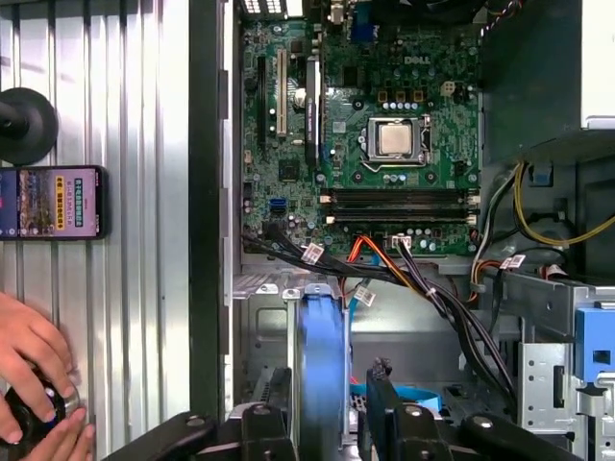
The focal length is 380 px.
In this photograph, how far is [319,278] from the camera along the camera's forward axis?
31.6cm

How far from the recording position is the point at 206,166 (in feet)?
0.782

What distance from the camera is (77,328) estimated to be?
419 millimetres

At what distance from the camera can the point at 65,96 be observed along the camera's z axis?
41.6 cm

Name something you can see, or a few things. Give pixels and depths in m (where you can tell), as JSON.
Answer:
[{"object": "disk", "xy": [322, 370]}, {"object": "phone", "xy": [49, 201], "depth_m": 0.404}]

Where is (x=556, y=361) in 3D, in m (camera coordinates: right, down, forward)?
(0.165, 0.084, 0.248)

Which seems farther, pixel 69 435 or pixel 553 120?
pixel 69 435

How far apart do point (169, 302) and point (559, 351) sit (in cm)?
36.1

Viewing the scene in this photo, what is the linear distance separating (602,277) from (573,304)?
6.36 inches

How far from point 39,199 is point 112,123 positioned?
0.113 metres

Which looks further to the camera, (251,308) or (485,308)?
(251,308)

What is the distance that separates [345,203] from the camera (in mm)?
385

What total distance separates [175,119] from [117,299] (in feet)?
0.683

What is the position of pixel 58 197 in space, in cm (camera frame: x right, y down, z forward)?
(-26.8, -4.0, 40.3)

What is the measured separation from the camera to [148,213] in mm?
416

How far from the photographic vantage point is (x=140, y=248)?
0.417m

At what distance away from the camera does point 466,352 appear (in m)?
0.297

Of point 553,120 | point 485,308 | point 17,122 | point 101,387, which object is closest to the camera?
point 553,120
